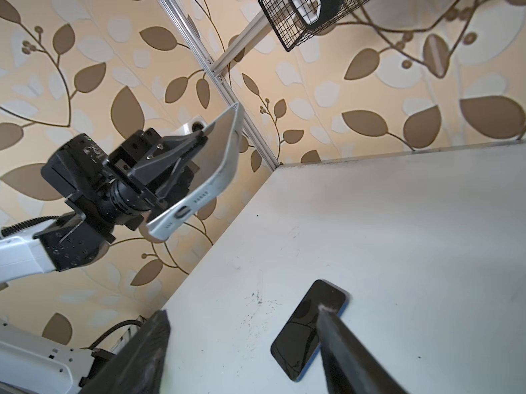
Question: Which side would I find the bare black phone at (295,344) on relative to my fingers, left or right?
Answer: right

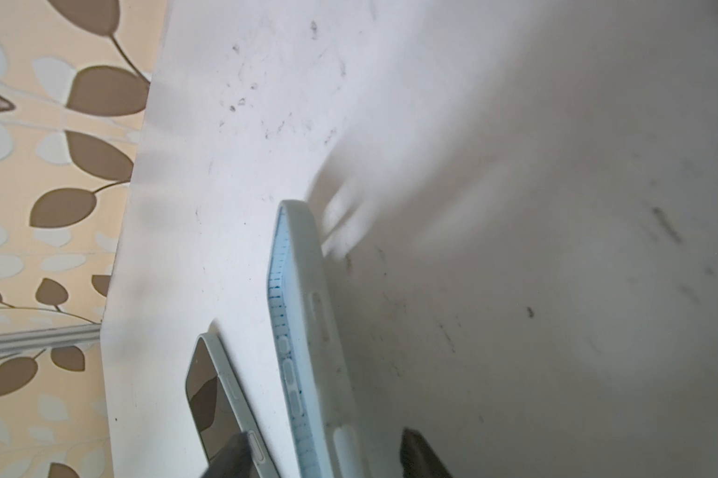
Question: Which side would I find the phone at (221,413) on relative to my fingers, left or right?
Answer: left

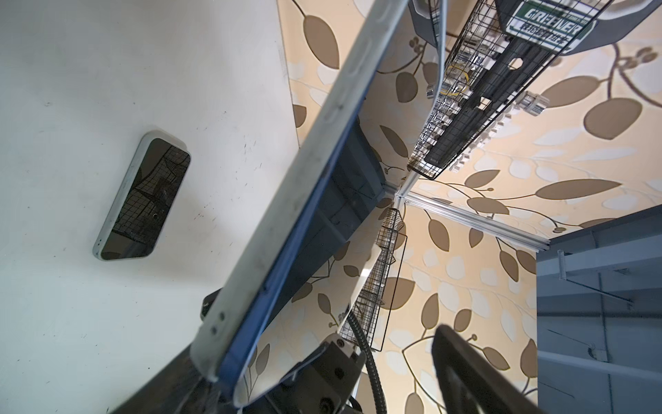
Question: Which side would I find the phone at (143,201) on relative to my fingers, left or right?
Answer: left

